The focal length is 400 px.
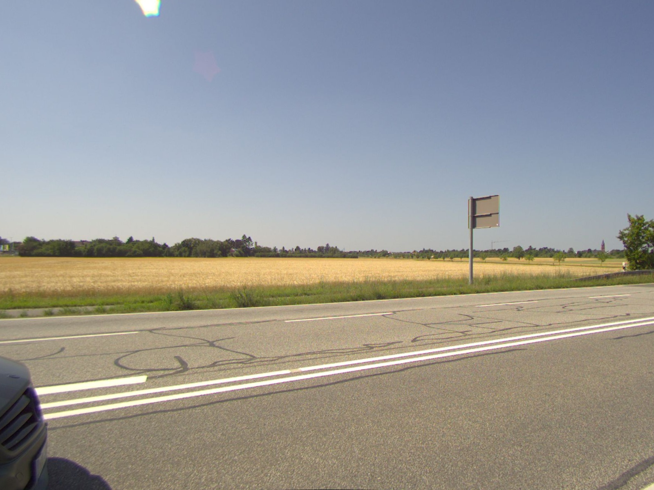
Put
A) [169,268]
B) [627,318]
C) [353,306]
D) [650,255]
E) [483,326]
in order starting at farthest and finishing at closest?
[169,268]
[650,255]
[353,306]
[627,318]
[483,326]

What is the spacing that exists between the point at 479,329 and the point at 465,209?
18776 millimetres

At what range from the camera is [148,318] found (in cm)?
927

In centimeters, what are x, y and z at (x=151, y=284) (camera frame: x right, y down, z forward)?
(-998, 217, 2299)

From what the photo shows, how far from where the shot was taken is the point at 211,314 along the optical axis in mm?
9914

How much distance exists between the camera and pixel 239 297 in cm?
1285

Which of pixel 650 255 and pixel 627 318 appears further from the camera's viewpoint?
pixel 650 255

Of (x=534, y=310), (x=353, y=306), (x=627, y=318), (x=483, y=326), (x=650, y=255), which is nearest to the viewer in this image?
(x=483, y=326)

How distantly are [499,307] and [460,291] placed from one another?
19.2 ft

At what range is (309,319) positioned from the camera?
29.4 ft

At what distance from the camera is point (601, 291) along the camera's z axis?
15.7 metres

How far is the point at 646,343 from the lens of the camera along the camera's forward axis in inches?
256

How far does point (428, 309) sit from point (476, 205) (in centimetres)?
1569

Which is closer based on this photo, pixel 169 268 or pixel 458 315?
pixel 458 315

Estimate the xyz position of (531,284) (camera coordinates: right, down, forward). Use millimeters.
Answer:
(9977, 1848, 19494)

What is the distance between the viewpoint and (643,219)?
37.5 meters

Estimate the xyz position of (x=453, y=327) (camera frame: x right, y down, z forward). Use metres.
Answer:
(2.44, 1.53, 7.74)

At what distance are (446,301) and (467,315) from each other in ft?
10.8

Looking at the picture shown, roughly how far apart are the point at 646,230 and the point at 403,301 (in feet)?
117

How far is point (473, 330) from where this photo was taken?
744 centimetres

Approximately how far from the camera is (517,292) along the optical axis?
51.5ft

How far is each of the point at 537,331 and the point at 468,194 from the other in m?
18.5

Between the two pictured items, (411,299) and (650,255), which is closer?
(411,299)
